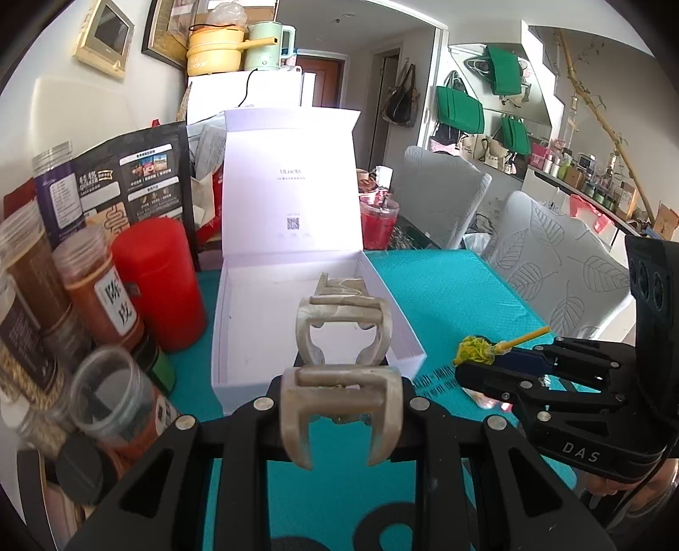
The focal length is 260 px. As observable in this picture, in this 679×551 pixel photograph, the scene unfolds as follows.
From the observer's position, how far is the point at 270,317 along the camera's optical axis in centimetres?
35.3

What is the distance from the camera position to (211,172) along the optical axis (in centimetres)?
43.0

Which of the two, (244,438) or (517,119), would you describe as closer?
(244,438)

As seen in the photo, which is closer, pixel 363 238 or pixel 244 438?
pixel 244 438

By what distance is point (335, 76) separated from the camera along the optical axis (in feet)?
9.52

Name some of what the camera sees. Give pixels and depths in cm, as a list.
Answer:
- red cup (377,220): 49.1 cm
- lollipop (472,349): 14.7 cm
- open white box (237,394): 21.6 cm
- red canister (156,276): 22.1 cm

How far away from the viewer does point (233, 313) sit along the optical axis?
35.0 cm

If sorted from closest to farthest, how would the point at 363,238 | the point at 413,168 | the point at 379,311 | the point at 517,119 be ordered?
the point at 379,311, the point at 363,238, the point at 413,168, the point at 517,119

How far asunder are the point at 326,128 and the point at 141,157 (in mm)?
306

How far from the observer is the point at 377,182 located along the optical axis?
0.73 m

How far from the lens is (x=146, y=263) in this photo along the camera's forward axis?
208 millimetres

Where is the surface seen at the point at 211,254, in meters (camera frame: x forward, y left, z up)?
(0.413, 0.221, 0.055)

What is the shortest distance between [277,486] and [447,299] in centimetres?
38.3

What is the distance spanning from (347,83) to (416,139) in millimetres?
2033

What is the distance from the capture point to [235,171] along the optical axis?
1.190ft

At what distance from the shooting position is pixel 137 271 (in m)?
0.20

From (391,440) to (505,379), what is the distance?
9.1 cm

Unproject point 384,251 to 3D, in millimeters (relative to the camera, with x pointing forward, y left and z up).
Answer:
(523, -95, 72)
